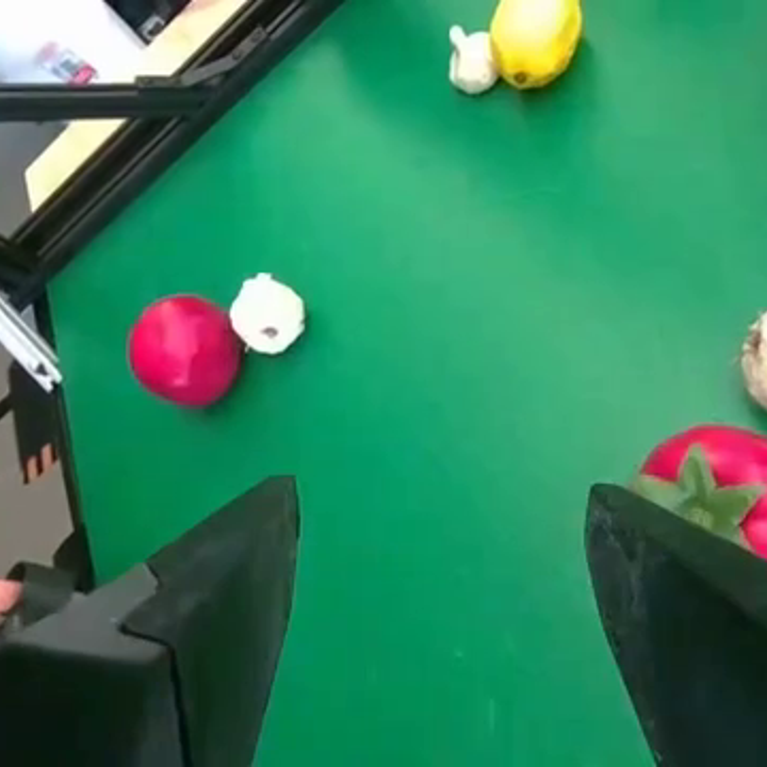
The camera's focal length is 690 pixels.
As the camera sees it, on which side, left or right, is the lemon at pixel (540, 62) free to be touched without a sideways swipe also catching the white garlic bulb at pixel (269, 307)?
right

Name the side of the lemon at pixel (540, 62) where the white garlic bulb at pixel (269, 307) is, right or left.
left

